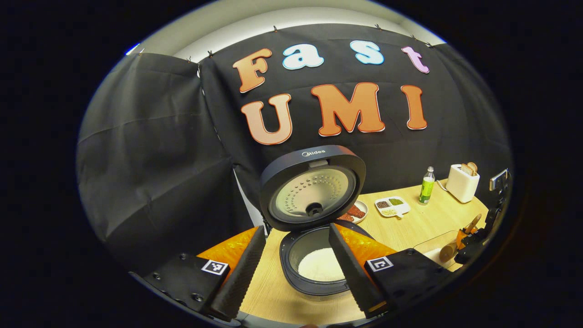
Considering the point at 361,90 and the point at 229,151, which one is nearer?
the point at 361,90

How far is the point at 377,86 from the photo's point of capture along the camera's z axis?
21.63 inches

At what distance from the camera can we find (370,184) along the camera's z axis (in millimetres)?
762

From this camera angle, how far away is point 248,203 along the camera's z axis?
44.06 inches

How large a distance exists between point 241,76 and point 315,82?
1.581 feet

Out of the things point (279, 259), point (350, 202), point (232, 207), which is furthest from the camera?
point (232, 207)

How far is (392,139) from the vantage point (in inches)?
25.13

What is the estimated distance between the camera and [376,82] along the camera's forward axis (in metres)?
0.547

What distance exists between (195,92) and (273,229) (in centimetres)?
110.4

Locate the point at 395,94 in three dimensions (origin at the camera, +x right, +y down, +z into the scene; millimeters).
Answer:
(557, -427, 534)

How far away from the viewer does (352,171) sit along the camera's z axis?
0.275 metres

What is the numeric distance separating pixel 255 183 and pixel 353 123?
2.697ft

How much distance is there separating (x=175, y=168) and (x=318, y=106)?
2.668 ft

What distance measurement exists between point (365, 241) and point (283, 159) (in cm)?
18.9

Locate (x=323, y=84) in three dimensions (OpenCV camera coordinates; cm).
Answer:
(17.1, -48.1, 64.1)

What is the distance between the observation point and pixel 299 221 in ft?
1.174

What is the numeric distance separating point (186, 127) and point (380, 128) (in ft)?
3.529

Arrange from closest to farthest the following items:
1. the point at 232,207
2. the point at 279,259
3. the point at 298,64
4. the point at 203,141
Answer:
the point at 279,259 < the point at 298,64 < the point at 203,141 < the point at 232,207

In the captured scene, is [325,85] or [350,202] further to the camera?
[325,85]

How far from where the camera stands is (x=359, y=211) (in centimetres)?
59.6

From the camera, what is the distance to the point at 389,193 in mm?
683

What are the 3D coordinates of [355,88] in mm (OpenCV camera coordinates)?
(334, -448, 592)

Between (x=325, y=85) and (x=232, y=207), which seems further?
(x=232, y=207)
